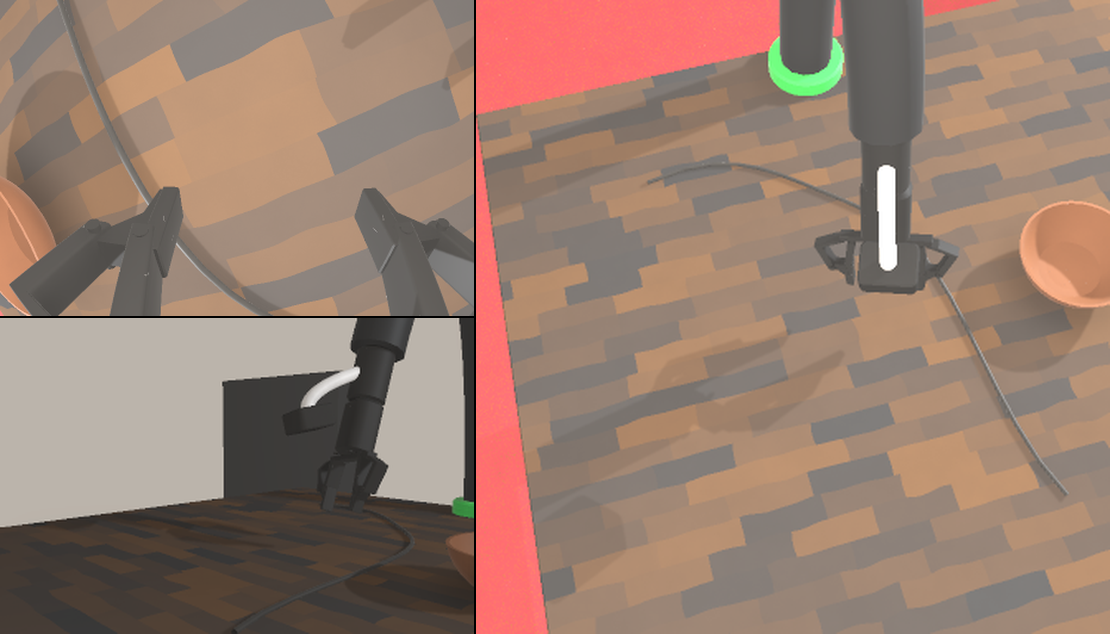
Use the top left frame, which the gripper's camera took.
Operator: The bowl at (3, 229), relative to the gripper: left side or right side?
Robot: left
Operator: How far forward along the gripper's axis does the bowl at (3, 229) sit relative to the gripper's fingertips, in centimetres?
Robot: roughly 3.9 centimetres
